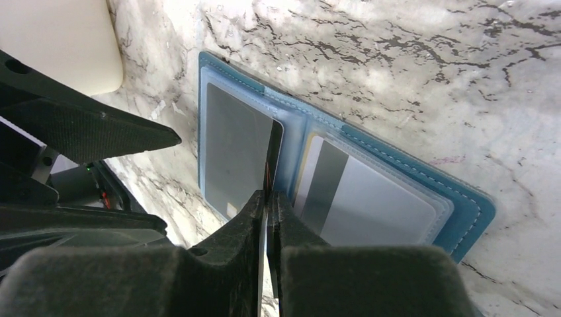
(1) hey which is further back, pixel (432, 278) or pixel (489, 104)
Solution: I think pixel (489, 104).
(2) Guess how far pixel (401, 152) is from the lens. No need to be exact.
Solution: Approximately 10cm.
(3) For this image, is pixel (441, 67) less than 7cm away from the camera? Write 1 for yes and 0 for no.
Solution: 0
(4) Please report the distance between the lens and pixel (503, 28). No need to be exact.
Solution: 7cm, roughly.
